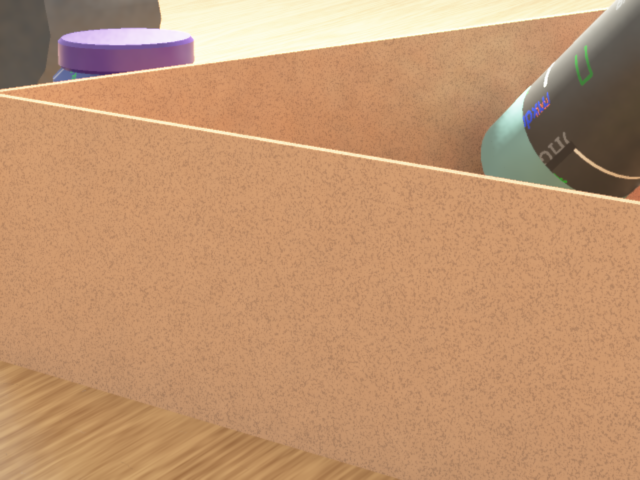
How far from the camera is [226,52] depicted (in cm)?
206.2

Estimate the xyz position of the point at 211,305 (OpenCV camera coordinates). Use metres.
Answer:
(-0.043, 0.026, 0.944)

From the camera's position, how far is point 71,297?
1008mm

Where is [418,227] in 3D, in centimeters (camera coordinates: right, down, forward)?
(3.6, -0.5, 85.5)

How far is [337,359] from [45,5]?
0.53 meters

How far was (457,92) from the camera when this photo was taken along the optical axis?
4.100 feet

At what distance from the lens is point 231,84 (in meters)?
1.13

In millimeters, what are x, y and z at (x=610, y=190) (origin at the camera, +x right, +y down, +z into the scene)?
(147, -25, 1194)

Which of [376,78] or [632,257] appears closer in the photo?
[632,257]

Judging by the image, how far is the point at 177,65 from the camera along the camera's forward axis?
3.825 ft

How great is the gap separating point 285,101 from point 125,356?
218 mm

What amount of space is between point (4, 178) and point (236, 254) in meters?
0.15

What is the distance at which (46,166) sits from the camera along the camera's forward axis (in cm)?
100.7

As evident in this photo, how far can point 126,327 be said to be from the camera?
985mm

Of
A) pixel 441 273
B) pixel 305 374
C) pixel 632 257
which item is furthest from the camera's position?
pixel 305 374

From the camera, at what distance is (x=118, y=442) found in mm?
930

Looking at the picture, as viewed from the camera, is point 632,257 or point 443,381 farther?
point 443,381

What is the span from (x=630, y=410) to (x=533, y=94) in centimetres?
42.4

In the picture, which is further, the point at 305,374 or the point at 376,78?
the point at 376,78

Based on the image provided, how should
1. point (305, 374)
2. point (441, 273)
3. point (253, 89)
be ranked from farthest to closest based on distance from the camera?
point (253, 89), point (305, 374), point (441, 273)

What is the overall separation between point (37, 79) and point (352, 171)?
53.6cm

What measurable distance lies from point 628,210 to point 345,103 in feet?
1.38

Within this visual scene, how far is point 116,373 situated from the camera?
3.262 feet
